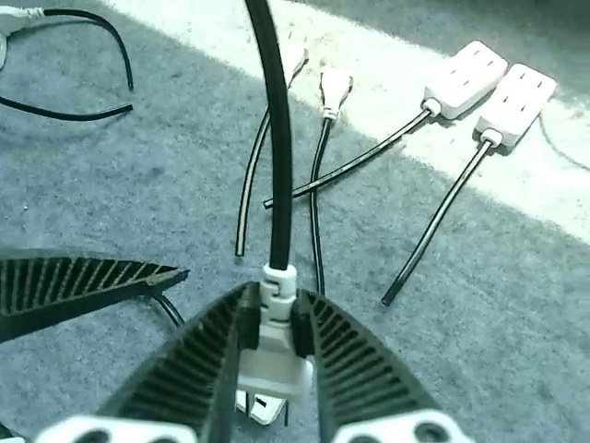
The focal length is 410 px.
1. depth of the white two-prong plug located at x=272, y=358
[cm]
Approximately 11.7 centimetres.
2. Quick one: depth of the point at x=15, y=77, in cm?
Close to 33.2 centimetres.
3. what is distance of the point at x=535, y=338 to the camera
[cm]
Around 23.0 centimetres.
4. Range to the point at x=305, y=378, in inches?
Maybe 4.8 inches.
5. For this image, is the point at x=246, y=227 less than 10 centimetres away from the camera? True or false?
false
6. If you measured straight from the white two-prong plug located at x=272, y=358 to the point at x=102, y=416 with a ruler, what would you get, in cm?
About 5.2 centimetres.
